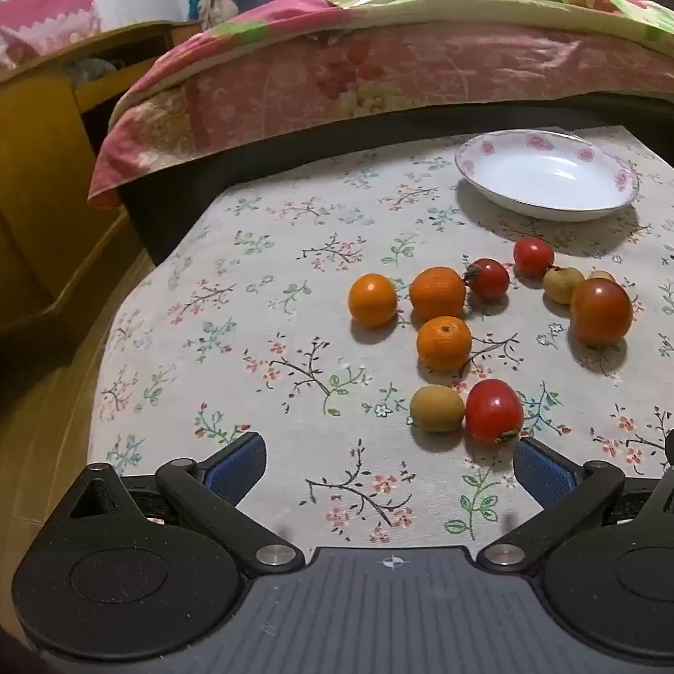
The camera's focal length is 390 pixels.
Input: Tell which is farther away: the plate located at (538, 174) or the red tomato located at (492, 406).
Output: The plate.
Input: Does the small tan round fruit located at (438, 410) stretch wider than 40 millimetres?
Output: No.
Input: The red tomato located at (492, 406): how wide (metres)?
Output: 0.029 metres.
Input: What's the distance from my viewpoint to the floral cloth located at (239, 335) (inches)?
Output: 10.2 inches.
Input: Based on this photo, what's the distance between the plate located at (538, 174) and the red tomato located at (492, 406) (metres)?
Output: 0.288 metres.
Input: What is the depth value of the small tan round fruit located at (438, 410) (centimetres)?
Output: 18.8 centimetres.
